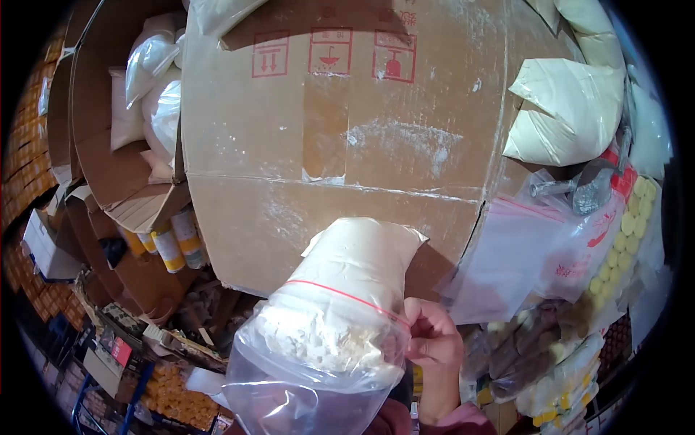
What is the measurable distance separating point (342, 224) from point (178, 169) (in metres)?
0.318

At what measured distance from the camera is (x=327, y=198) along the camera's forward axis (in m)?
0.299

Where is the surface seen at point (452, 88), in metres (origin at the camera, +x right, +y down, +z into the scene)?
(0.136, -0.149, 0.210)

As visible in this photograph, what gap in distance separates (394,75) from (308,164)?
0.153 m

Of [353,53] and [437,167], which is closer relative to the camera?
[353,53]

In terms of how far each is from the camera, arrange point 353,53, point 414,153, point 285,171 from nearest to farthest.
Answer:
point 353,53
point 414,153
point 285,171

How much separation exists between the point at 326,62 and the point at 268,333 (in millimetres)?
289

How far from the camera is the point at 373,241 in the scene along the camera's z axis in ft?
0.793

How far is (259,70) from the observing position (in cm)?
22.2

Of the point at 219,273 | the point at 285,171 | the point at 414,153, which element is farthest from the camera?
the point at 219,273

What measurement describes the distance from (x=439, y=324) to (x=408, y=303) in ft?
0.175

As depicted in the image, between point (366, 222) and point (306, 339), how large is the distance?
150 mm

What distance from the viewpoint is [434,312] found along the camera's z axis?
7.72 inches

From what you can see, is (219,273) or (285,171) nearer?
(285,171)

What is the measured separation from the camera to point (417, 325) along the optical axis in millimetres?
203

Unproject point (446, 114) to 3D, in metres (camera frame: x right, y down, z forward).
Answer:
(0.130, -0.120, 0.227)

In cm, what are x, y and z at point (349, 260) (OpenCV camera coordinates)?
(1.1, 4.3, 20.9)

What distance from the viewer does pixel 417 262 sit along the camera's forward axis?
0.339m

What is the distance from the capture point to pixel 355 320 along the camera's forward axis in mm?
165

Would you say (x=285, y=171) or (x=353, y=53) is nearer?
(x=353, y=53)

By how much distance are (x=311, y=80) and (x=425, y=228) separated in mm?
249

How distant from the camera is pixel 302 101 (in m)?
0.240

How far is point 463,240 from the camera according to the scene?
0.309 meters
